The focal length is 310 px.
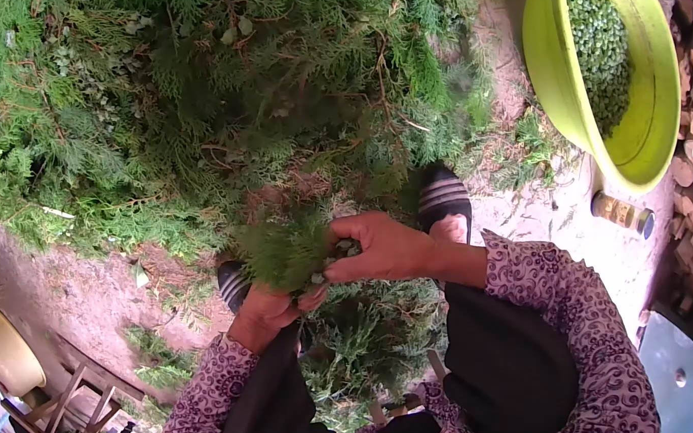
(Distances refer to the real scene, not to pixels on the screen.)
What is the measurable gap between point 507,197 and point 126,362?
0.995m

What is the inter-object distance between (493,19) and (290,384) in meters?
0.644

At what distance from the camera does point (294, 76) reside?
0.280m

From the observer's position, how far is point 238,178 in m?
0.466

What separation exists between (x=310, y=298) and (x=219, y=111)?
0.256 meters

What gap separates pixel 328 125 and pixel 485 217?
338 millimetres

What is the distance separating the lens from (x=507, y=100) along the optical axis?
0.479 meters

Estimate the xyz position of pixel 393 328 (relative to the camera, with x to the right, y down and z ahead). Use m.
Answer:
(0.097, 0.219, 0.580)

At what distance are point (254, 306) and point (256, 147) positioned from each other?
8.34 inches

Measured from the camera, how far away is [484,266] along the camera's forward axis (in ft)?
0.954

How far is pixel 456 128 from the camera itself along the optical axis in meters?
0.481

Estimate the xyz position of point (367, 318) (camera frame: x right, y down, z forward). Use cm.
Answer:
(4.4, 19.1, 56.4)

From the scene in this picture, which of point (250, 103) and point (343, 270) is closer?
point (343, 270)

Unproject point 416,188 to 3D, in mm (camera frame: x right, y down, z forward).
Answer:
(116, -45, 509)

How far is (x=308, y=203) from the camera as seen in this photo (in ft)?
1.635

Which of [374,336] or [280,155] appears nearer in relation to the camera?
[280,155]

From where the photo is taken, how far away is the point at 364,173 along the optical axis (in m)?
0.499

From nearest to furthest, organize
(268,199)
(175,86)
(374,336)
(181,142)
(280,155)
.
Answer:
(175,86)
(181,142)
(280,155)
(268,199)
(374,336)

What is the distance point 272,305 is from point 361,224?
134mm

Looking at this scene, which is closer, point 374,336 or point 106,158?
point 106,158

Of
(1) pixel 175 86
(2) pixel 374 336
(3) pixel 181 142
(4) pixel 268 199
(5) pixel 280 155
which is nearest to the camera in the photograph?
(1) pixel 175 86

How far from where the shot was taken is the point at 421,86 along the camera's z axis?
16.71 inches

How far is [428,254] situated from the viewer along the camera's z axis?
291 millimetres
